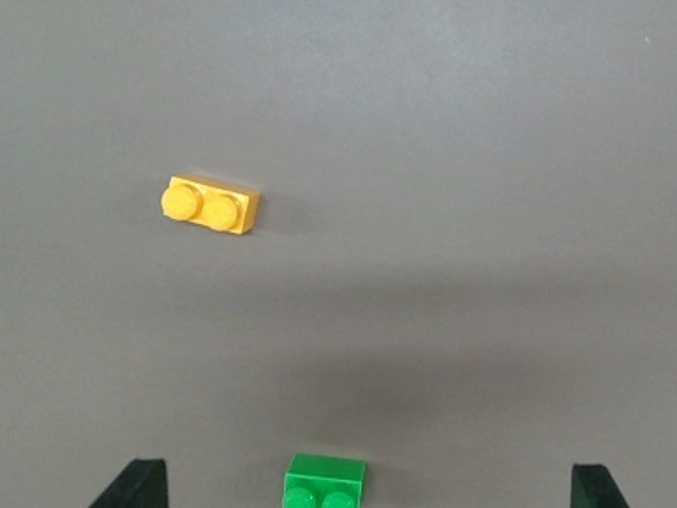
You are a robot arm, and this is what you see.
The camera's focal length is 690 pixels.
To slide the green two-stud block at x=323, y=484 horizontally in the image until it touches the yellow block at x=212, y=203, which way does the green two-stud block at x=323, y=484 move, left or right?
left

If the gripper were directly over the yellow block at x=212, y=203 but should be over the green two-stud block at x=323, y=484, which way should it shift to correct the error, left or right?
right

